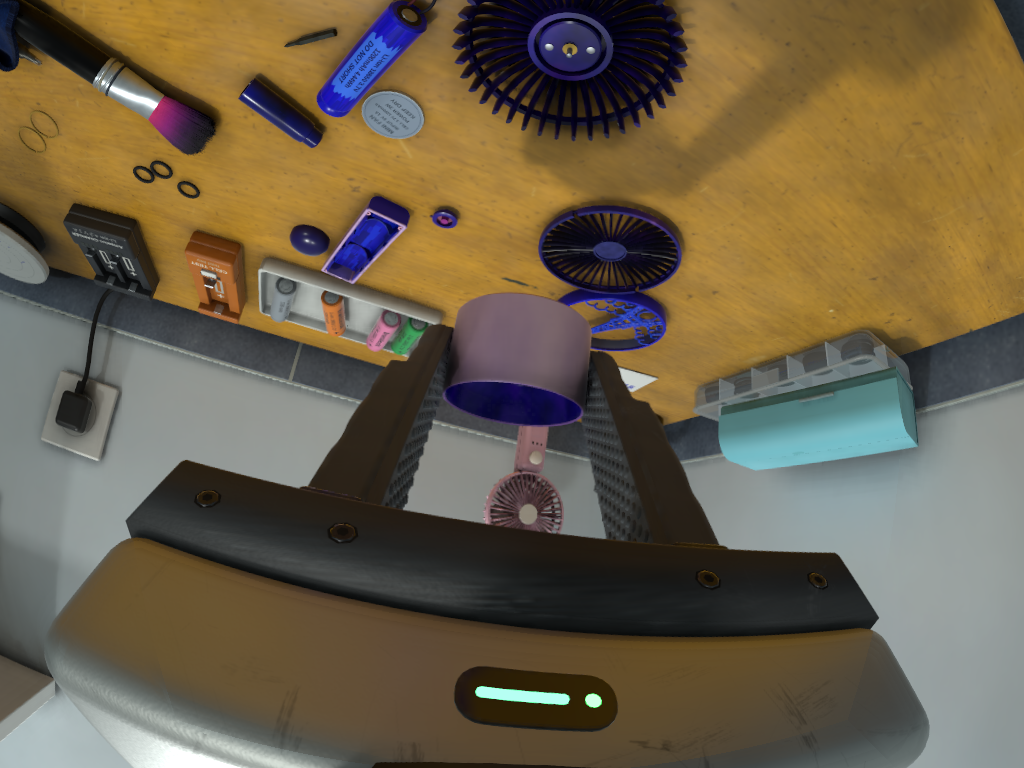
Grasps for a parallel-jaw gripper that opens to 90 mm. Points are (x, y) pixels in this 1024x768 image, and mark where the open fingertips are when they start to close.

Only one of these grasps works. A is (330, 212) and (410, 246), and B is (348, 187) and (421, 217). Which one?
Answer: A

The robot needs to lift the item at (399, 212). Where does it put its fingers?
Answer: [[330, 225], [394, 253]]

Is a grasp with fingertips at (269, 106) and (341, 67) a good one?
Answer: No

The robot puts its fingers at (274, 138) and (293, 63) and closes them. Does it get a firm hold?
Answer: Yes

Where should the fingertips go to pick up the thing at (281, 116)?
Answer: [[233, 62], [340, 150]]

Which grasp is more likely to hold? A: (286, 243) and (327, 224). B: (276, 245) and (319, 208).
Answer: A

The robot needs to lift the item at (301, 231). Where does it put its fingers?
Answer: [[283, 250], [333, 218]]

